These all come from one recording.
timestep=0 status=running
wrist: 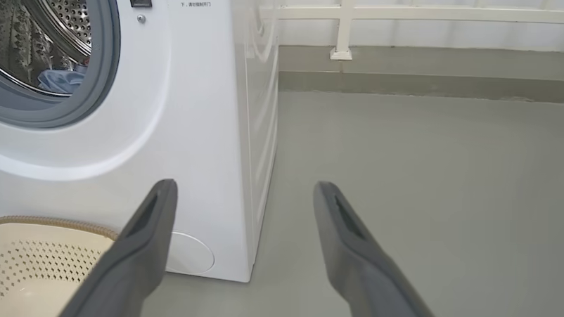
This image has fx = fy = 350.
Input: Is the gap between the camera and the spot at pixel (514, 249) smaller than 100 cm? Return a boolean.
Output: True
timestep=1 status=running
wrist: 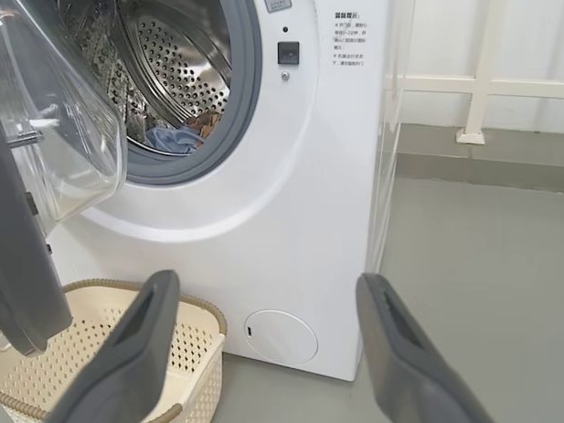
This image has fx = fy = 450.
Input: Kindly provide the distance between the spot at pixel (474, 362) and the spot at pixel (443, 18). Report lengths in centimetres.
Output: 82.9 cm
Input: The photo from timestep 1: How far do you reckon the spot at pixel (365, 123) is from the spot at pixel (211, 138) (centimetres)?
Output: 17.6 cm
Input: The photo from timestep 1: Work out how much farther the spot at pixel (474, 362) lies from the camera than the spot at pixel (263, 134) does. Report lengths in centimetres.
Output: 17.2 cm
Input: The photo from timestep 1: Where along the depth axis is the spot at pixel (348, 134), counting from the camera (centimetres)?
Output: 44.6 cm
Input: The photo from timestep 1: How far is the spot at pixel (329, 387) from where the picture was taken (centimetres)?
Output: 62.5 cm
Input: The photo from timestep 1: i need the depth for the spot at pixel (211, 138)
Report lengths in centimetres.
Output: 50.6 cm
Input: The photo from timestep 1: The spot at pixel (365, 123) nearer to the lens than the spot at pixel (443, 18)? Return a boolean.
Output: True
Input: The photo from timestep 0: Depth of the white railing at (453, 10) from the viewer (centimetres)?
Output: 102.8 cm
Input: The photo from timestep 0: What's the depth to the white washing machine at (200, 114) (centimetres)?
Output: 36.7 cm
